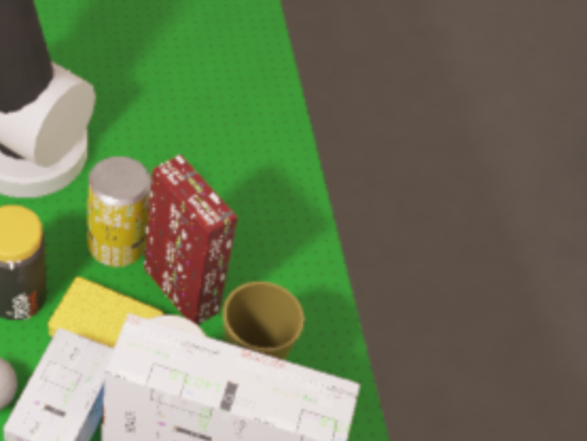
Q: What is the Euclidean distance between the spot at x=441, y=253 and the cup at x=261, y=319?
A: 1.09 m
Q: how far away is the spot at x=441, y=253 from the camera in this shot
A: 2.19 m
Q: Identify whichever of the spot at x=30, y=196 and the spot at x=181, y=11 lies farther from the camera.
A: the spot at x=181, y=11
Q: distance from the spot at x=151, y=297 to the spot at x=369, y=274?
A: 0.97 m
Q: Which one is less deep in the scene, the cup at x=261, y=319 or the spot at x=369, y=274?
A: the cup at x=261, y=319
